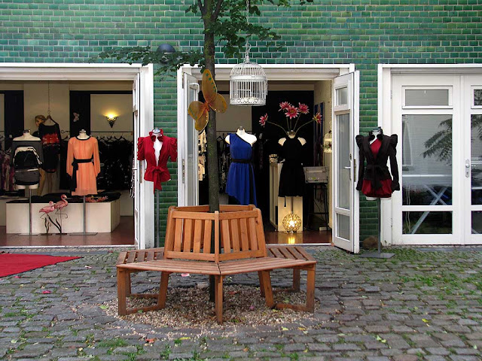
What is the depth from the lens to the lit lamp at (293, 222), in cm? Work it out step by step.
Opposite edges: (291, 212), (291, 233)
True size parallel to the image plane ≈ 30.4 cm
Apparent size = 233 - 212 = 21 px
Focal length ≈ 700 px
Depth = focal length · true size / apparent size = 700 · 30.4 / 21 = 1013.3 cm
